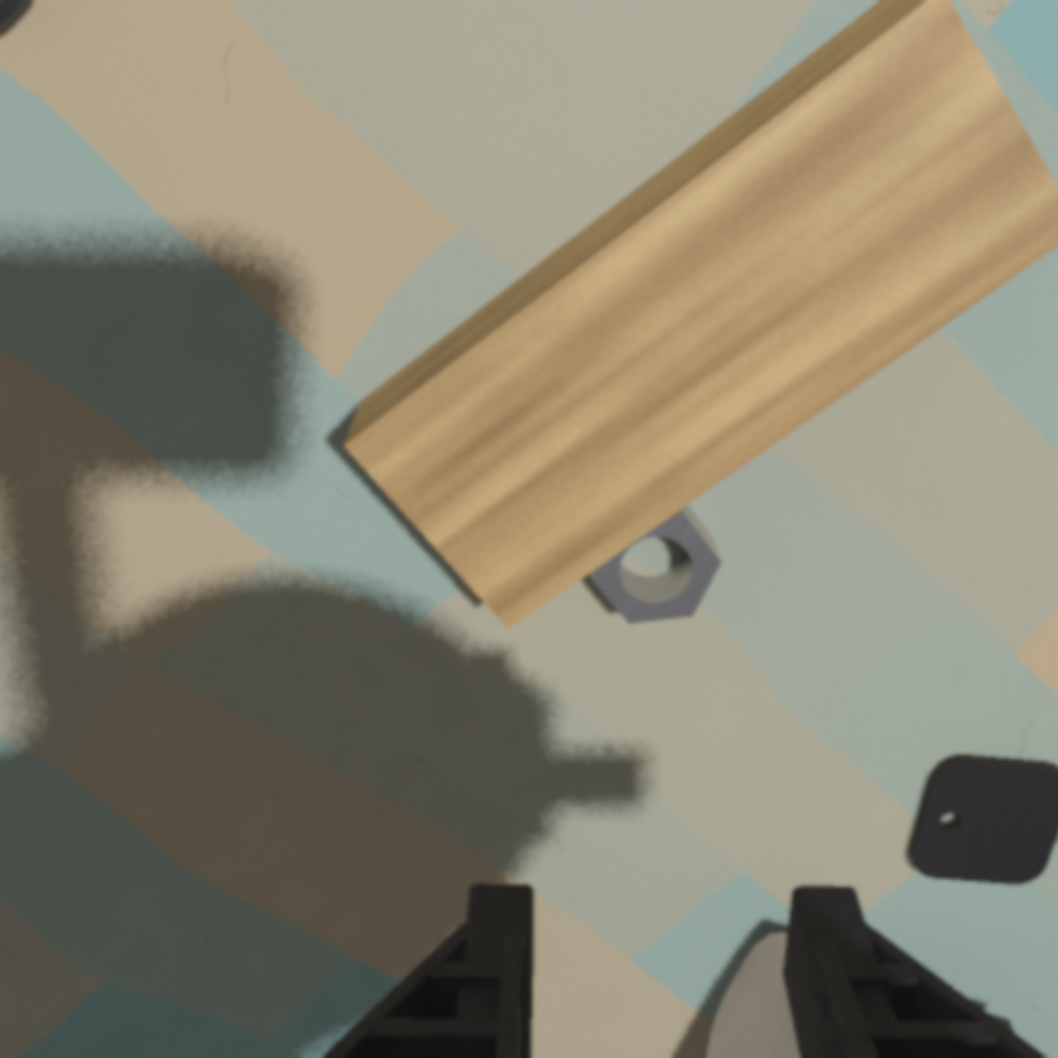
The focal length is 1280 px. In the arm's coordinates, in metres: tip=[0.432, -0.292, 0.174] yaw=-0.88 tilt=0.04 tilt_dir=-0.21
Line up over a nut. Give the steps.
Nut: pixel (668, 585)
Going straight down, the gripper lands at: (600, 526)
Error right in the picture ≈ 0.013 m
Error up in the picture ≈ -0.019 m
Picture right, in the arm's axes = (cos(yaw), sin(yaw)) = (cos(-0.88), sin(-0.88)) = (0.637, -0.771)
Picture up, in the arm's axes = (-sin(yaw), cos(yaw)) = (0.771, 0.637)
Move = error right × picture right + error up × picture up = 0.013 × (0.637, -0.771) + (-0.019) × (0.771, 0.637) = (-0.006, -0.022) m
Goal = tip + move = (0.432, -0.292) + (-0.006, -0.022) = (0.426, -0.314) m
Distance to move = √((-0.006)² + (-0.022)²) = 0.023 m
Lined up already (within 0.02 m)? 0.023 ≥ 0.02, so no
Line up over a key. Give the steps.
Key: pixel (1015, 821)
Going straight down, the gripper lands at: (600, 526)
Error right in the picture ≈ 0.083 m
Error up in the picture ≈ -0.071 m
Picture right, in the arm's axes = (cos(yaw), sin(yaw)) = (cos(-0.88), sin(-0.88)) = (0.637, -0.771)
Picture up, in the arm's axes = (-sin(yaw), cos(yaw)) = (0.771, 0.637)
Move = error right × picture right + error up × picture up = 0.083 × (0.637, -0.771) + (-0.071) × (0.771, 0.637) = (-0.002, -0.109) m
Goal = tip + move = (0.432, -0.292) + (-0.002, -0.109) = (0.430, -0.401) m
Distance to move = √((-0.002)² + (-0.109)²) = 0.109 m
Lined up already (within 0.02 m)? 0.109 ≥ 0.02, so no
